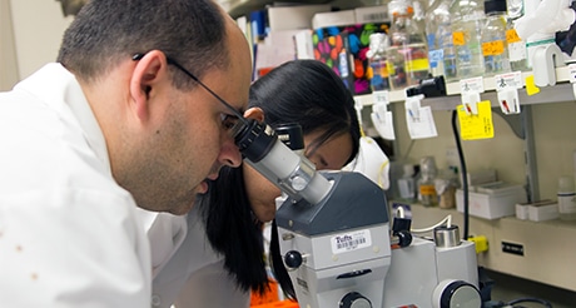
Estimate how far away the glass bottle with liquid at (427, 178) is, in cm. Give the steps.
Edges: (426, 156), (428, 206)
Real size ≈ 15.7 cm
Size in pixels = √((428 − 426)² + (206 − 156)²) = 50 px
Focal length ≈ 610 px
Distance = focal length × real size ÷ size in pixels = 610 × 15.7 ÷ 50 = 191.5 cm
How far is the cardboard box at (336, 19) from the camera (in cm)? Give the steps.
Edges: (312, 21), (355, 16)
Real size ≈ 13.7 cm
Size in pixels = √((355 − 312)² + (21 − 16)²) = 43 px
Distance = focal length × real size ÷ size in pixels = 610 × 13.7 ÷ 43 = 194.3 cm
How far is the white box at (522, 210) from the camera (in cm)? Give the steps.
Edges: (523, 203), (523, 220)
Real size ≈ 4.3 cm
Size in pixels = 220 − 203 = 17 px
Distance = focal length × real size ÷ size in pixels = 610 × 4.3 ÷ 17 = 154.3 cm
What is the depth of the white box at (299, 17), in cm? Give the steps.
Edges: (267, 13), (330, 10)
Real size ≈ 21.8 cm
Size in pixels = √((330 − 267)² + (13 − 10)²) = 63 px
Distance = focal length × real size ÷ size in pixels = 610 × 21.8 ÷ 63 = 211.1 cm
